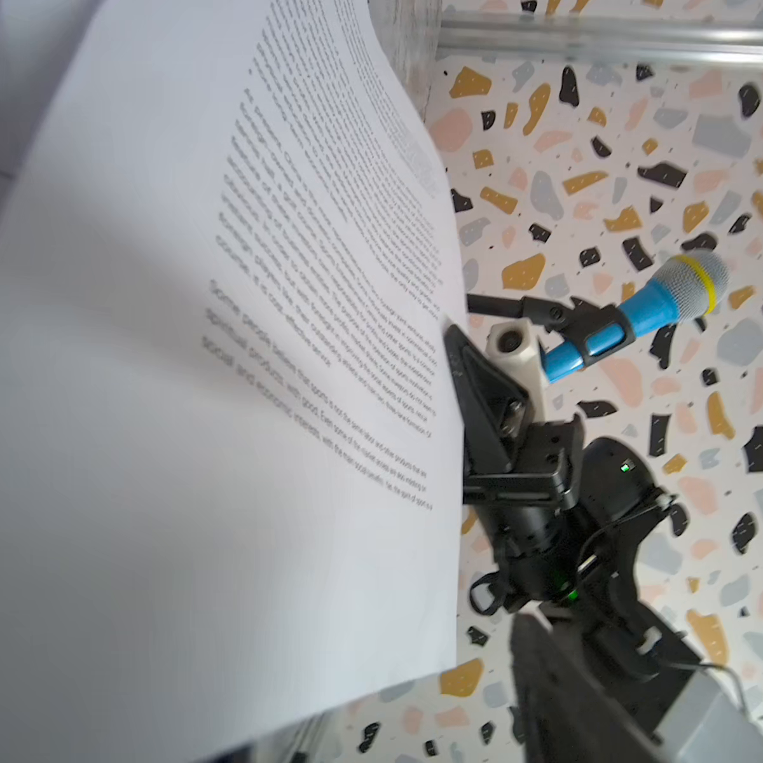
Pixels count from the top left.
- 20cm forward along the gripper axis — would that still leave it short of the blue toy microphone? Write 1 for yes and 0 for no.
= 1
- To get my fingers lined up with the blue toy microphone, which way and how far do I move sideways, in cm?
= right by 23.7
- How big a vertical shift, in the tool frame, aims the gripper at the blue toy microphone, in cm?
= up by 0.9
